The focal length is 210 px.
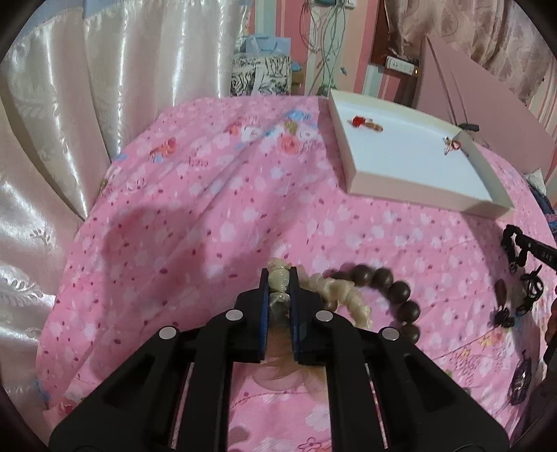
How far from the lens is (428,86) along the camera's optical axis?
2.190 ft

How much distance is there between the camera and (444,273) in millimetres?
168

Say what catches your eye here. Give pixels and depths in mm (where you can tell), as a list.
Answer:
- tray [417,200]: 214 mm
- brown wooden bead bracelet [397,288]
- cream bead bracelet [343,290]

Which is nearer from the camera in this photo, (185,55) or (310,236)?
(310,236)

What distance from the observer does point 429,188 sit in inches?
7.71

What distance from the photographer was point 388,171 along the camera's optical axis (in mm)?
252

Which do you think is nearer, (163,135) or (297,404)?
(297,404)

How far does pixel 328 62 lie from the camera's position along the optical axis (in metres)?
0.77

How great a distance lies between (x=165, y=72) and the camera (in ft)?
1.00

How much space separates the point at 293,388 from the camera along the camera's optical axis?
115 mm

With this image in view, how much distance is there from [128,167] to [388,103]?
45.3 centimetres

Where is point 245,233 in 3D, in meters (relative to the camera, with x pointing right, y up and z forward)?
(-0.028, -0.010, 0.183)

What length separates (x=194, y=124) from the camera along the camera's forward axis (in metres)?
0.29

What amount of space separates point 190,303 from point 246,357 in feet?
0.31

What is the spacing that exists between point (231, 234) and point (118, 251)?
0.382 feet

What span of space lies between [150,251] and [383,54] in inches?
45.03

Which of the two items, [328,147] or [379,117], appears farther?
[379,117]

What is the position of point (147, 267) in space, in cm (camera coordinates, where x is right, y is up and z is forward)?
(-11.4, -4.0, 16.0)
